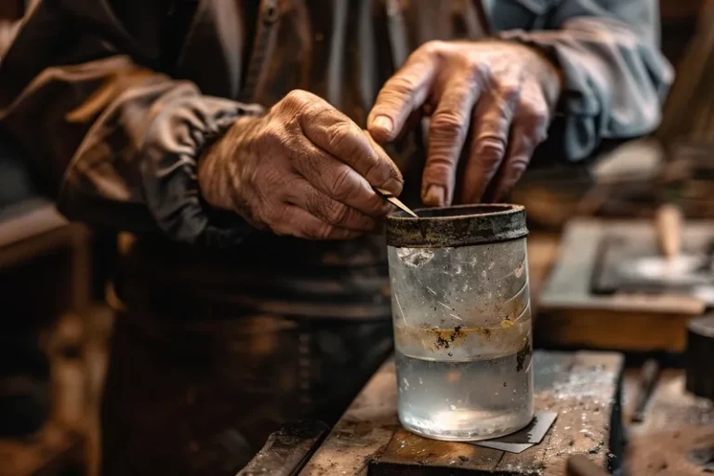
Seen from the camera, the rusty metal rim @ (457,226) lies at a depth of 30.9 inches.
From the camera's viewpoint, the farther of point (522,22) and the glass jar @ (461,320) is point (522,22).
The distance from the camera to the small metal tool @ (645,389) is 43.0 inches.
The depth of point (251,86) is 40.2 inches.
